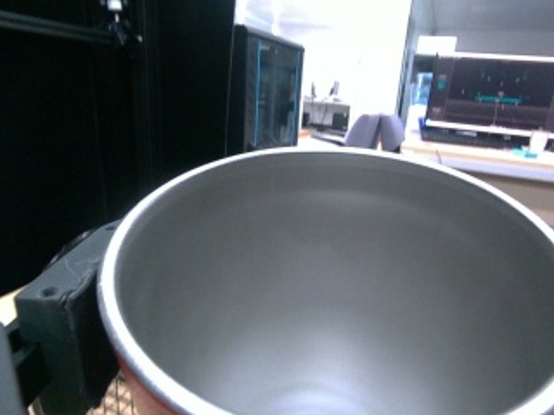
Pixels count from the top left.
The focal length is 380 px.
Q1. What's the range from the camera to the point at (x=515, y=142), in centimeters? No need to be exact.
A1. 172 centimeters

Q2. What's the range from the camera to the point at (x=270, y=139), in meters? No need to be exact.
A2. 1.85 meters

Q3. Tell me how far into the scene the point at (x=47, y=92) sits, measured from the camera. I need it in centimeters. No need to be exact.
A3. 121 centimeters

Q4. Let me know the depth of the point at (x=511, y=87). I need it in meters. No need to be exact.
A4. 1.68 meters

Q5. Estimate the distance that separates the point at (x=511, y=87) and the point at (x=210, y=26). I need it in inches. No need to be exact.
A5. 53 inches

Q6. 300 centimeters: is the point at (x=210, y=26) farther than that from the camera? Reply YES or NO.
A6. NO

